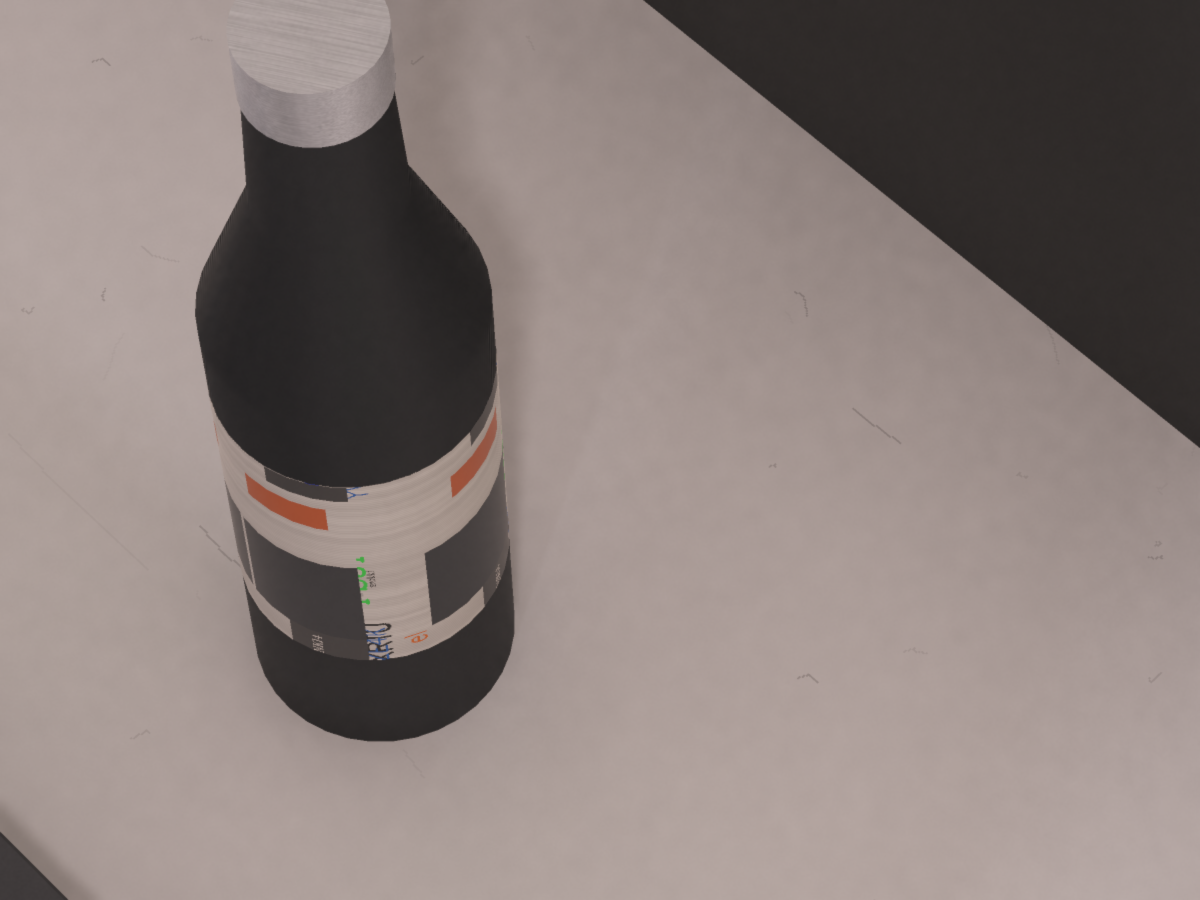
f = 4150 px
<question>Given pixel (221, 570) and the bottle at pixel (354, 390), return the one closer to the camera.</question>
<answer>bottle at pixel (354, 390)</answer>
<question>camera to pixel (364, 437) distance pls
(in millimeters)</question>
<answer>825</answer>
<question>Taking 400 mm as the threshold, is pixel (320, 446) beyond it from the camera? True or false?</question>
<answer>true</answer>
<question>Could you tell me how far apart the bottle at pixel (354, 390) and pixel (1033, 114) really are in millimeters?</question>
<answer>198</answer>
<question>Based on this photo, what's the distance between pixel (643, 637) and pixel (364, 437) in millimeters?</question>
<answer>147</answer>
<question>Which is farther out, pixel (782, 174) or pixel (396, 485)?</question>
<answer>pixel (782, 174)</answer>
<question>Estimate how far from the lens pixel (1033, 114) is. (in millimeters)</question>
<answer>934</answer>
